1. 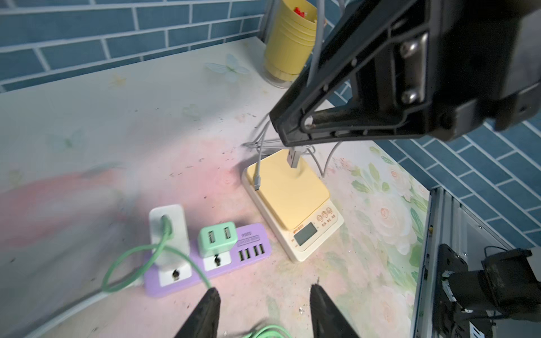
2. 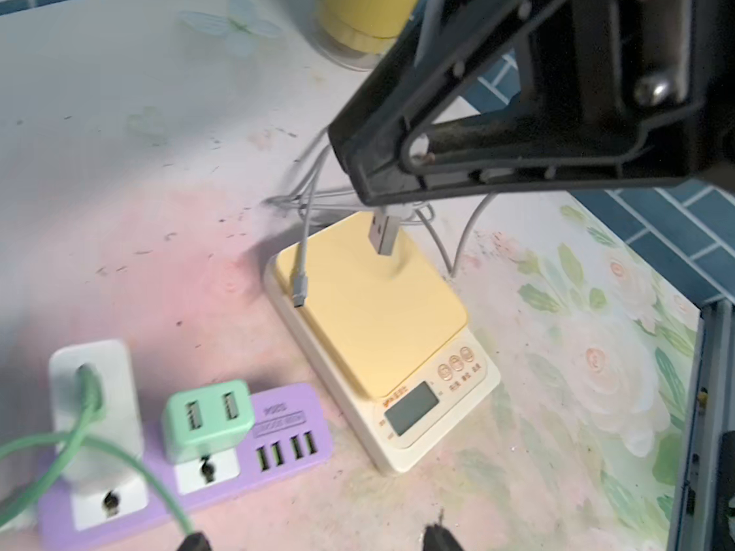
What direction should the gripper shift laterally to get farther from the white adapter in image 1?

Right.

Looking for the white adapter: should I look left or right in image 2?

Left.

